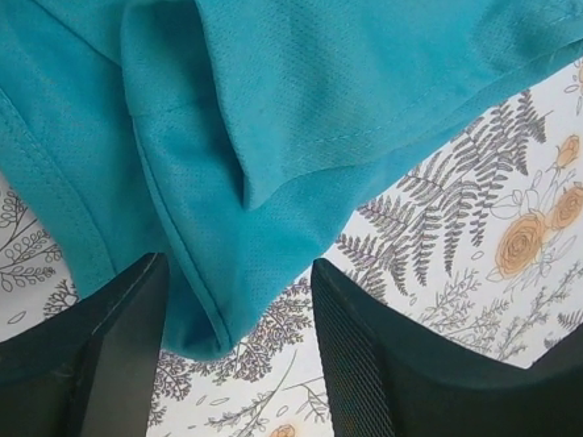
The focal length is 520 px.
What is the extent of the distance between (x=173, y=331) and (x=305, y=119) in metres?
0.079

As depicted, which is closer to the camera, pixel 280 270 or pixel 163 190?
pixel 163 190

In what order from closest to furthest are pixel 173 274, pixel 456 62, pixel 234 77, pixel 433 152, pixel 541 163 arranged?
pixel 234 77 < pixel 173 274 < pixel 456 62 < pixel 433 152 < pixel 541 163

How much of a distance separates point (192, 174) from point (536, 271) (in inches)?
10.10

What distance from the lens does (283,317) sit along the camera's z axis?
230mm

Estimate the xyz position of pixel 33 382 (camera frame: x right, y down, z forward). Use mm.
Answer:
(-30, 19, 57)

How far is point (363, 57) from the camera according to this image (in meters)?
0.151

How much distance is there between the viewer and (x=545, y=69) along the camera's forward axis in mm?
197

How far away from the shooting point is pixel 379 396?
0.248 feet

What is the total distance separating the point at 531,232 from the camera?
308 millimetres

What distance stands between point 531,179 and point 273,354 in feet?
0.551

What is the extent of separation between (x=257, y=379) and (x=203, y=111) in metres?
0.138

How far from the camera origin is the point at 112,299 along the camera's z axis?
10.3 centimetres

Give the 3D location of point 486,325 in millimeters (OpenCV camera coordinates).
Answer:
(116, 64, 323)

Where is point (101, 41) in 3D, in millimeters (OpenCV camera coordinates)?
(-54, -50, 141)

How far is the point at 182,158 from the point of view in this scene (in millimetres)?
146

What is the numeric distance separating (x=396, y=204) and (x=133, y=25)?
0.484 feet

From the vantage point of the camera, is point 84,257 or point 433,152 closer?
point 84,257

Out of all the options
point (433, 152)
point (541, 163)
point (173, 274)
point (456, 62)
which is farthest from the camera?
point (541, 163)

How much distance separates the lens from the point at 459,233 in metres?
0.273

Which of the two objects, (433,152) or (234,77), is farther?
(433,152)

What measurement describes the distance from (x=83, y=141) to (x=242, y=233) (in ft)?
0.183

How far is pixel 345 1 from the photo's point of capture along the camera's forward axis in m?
0.141
